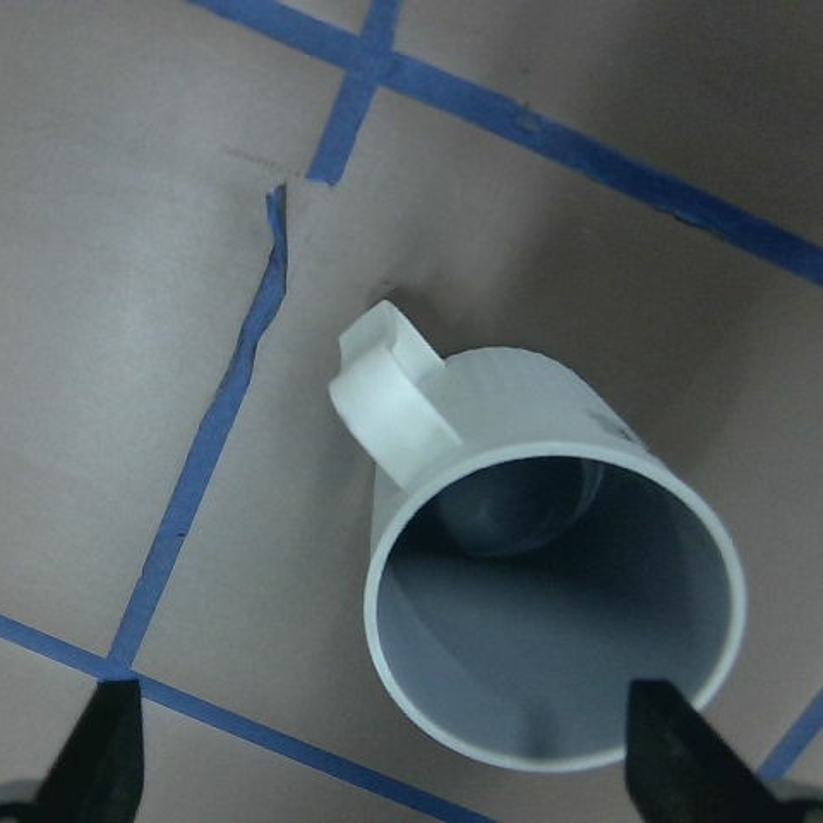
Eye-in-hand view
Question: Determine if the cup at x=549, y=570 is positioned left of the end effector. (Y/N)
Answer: N

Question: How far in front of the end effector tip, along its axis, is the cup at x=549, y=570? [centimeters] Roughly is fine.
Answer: 10 cm

